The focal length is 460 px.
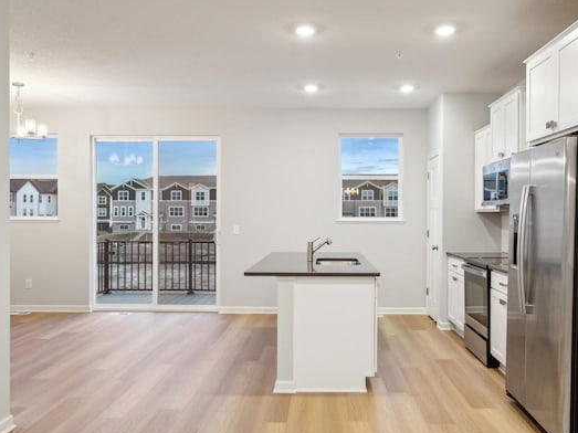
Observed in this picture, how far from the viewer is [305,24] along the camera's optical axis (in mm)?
3429

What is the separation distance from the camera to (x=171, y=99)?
5.88m

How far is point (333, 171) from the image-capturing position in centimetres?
622

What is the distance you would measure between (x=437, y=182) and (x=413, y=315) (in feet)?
5.88

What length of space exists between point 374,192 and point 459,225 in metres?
1.37

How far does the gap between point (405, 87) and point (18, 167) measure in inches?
207

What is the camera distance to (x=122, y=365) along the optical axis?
418cm

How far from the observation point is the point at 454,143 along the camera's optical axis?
17.3 ft

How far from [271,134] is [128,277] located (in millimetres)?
2880

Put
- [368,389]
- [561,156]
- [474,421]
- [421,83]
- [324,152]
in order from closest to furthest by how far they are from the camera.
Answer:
[561,156], [474,421], [368,389], [421,83], [324,152]

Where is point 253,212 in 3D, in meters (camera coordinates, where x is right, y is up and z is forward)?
(-0.47, 0.05, 6.29)

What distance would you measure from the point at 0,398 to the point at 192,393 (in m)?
1.20

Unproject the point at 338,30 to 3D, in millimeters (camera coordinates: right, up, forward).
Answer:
(383, 1428, 3528)

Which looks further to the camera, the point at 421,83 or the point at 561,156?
the point at 421,83

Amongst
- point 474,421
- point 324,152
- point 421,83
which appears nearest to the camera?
point 474,421

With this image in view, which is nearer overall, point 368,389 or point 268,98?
point 368,389

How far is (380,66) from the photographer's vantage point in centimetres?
438

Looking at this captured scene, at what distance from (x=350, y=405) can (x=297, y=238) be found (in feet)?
10.6

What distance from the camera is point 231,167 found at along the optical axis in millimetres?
6301

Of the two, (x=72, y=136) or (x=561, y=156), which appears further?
(x=72, y=136)

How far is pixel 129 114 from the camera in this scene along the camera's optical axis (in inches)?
251

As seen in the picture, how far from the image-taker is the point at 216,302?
644 centimetres

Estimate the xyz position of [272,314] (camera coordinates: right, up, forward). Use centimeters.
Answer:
(-22, -130, 617)
